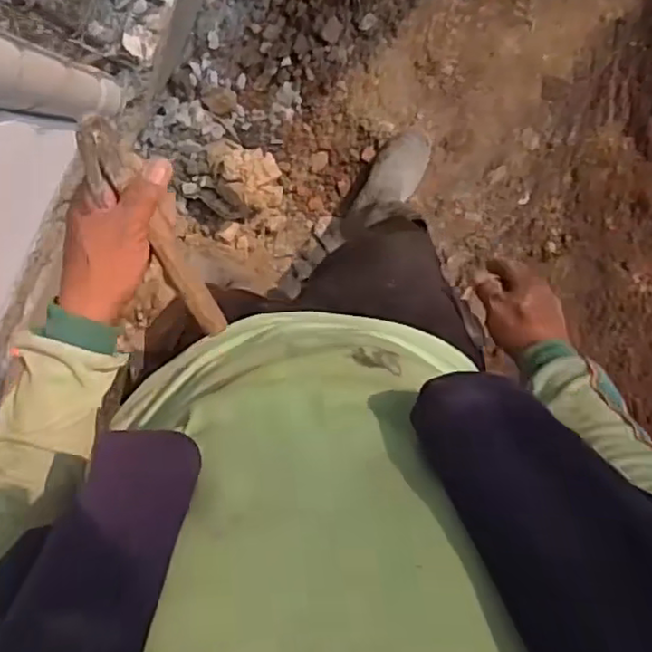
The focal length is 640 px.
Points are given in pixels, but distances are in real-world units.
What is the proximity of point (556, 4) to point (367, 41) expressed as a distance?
36.5 cm

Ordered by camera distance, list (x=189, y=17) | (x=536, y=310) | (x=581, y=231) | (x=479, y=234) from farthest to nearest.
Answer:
(x=581, y=231) > (x=479, y=234) > (x=189, y=17) > (x=536, y=310)

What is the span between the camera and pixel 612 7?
125.6cm

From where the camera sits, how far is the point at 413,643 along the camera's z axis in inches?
8.94

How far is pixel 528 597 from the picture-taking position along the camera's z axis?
0.230 m

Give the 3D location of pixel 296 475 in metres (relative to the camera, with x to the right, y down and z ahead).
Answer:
(-0.016, 0.066, 0.312)

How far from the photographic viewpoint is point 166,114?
121.1cm

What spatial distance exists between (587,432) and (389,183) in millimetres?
783

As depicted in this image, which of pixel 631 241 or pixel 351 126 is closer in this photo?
pixel 351 126

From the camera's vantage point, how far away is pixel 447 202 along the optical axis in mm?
1321

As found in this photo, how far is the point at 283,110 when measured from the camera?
1.260m

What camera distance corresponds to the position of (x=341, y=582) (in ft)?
0.820

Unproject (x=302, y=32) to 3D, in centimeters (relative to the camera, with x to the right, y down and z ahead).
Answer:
(-4.9, -59.8, 120.9)

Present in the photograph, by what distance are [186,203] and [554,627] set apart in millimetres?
1181

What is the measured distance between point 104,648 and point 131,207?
0.972 ft

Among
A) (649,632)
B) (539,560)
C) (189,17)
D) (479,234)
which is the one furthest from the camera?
(479,234)

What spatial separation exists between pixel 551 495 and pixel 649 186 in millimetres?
1687

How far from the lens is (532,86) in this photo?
49.92 inches

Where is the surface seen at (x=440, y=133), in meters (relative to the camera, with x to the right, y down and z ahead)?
(0.229, -0.405, 1.302)

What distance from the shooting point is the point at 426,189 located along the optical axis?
1321 millimetres

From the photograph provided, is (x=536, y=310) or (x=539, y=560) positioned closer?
(x=539, y=560)

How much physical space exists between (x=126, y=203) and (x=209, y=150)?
32.89 inches
